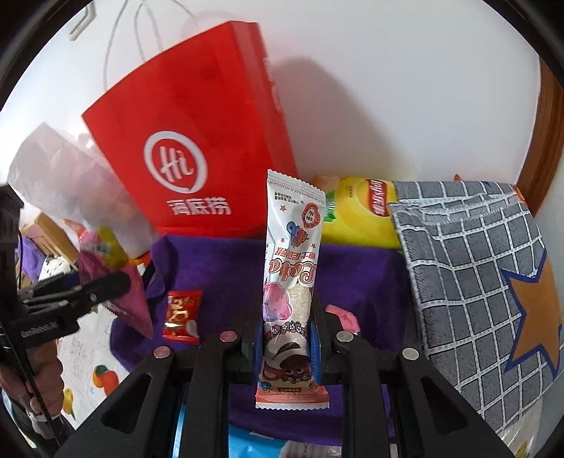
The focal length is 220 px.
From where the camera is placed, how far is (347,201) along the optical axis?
0.885 ft

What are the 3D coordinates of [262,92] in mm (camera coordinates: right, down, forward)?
(-21, -129, 157)

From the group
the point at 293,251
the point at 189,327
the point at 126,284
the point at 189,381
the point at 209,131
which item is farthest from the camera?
the point at 189,327

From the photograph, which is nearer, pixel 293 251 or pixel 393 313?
pixel 293 251

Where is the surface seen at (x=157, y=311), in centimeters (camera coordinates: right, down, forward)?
(-18.6, 10.3, 26.1)

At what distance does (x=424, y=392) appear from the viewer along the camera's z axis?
4.4 centimetres

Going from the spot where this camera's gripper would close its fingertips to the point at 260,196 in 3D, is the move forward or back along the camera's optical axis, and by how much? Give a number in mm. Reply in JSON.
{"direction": "forward", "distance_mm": 92}

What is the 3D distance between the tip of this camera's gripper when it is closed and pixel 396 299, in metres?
0.129

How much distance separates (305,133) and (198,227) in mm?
201

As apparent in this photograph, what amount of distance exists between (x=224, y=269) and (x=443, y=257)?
28.2 centimetres

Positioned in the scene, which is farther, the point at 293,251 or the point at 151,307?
the point at 151,307

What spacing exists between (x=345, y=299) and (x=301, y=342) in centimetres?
15.1

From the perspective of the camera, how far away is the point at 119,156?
0.197m

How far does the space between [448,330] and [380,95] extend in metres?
0.285

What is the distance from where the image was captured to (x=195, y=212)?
0.263 m

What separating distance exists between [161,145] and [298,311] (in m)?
0.210

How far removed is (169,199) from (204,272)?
0.369 feet

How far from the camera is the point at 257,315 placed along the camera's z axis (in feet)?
0.307

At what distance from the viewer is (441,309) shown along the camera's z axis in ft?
0.504

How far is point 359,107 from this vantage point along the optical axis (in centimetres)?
24.2

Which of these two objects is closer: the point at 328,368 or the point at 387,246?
the point at 328,368

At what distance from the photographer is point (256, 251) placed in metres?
0.273

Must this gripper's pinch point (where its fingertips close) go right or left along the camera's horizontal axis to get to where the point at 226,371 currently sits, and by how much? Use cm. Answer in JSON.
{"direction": "left", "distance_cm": 2.3}

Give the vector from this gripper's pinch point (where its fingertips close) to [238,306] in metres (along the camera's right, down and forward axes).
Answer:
(-0.059, 0.045, 0.123)

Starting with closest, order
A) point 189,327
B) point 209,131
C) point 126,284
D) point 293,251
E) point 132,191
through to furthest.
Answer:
1. point 293,251
2. point 126,284
3. point 209,131
4. point 189,327
5. point 132,191

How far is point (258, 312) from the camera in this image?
9.6 centimetres

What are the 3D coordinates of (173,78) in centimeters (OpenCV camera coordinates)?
(-9.4, -13.3, 12.4)
